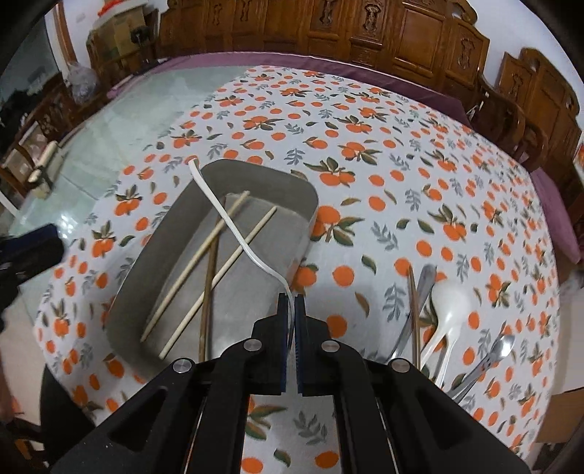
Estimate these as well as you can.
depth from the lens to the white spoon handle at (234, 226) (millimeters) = 222
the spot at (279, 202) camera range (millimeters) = 236
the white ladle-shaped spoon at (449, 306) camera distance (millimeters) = 173
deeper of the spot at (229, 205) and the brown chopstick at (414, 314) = spot at (229, 205)
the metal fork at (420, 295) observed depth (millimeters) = 199
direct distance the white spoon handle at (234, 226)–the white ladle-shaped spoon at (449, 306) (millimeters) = 231
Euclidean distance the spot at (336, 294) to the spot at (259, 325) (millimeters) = 122
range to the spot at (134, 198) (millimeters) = 258
